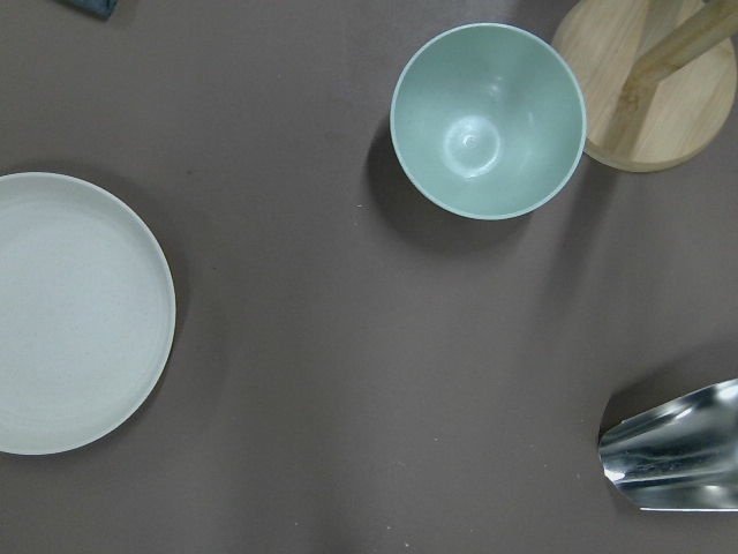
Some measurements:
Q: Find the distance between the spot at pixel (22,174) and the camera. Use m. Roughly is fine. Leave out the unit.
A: 0.37
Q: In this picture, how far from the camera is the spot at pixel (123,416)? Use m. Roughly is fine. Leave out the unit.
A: 0.38
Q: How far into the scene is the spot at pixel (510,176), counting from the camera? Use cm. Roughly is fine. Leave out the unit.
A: 40
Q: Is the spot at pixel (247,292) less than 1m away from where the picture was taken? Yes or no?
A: Yes.
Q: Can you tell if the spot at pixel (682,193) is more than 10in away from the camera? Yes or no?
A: Yes.
